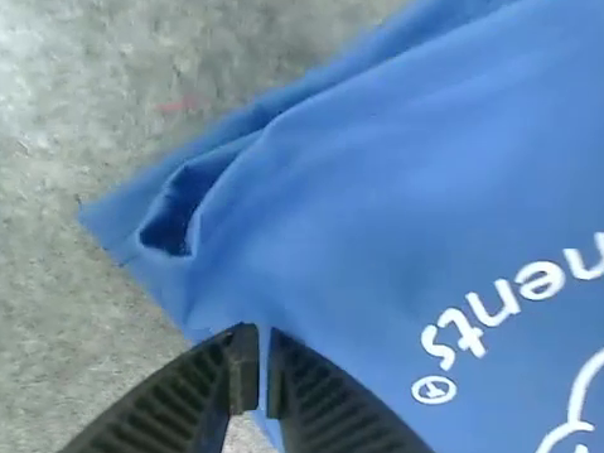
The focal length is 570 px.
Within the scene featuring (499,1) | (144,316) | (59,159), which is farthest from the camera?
(144,316)

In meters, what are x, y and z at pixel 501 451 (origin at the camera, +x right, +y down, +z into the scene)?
(0.064, 0.072, 0.181)

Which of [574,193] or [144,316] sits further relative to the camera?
[144,316]

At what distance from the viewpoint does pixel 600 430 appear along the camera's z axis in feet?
0.616

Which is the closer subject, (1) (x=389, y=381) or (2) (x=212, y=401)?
(2) (x=212, y=401)

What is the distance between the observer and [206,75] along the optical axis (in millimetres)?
162

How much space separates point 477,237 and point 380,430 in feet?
0.256

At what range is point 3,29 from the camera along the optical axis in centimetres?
15.6

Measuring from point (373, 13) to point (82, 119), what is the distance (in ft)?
0.287

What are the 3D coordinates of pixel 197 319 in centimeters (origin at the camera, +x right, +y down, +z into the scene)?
(-3.2, 2.9, 17.3)

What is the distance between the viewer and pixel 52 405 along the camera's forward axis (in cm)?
20.6

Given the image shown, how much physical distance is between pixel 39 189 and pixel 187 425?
0.108m

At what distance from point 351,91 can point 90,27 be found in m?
0.073

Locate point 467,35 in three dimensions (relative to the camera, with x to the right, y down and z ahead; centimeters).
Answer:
(4.0, -4.6, 14.1)

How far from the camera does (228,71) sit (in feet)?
0.529

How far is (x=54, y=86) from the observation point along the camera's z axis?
0.162m

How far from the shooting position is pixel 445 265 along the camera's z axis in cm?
16.1

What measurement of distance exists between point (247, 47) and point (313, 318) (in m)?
0.079

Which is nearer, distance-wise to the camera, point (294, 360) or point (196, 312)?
point (294, 360)

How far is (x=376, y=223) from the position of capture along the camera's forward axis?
6.24 inches

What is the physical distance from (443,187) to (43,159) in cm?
11.7

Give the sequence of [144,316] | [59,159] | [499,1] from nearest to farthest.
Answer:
1. [499,1]
2. [59,159]
3. [144,316]

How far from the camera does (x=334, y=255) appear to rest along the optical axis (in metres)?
0.161
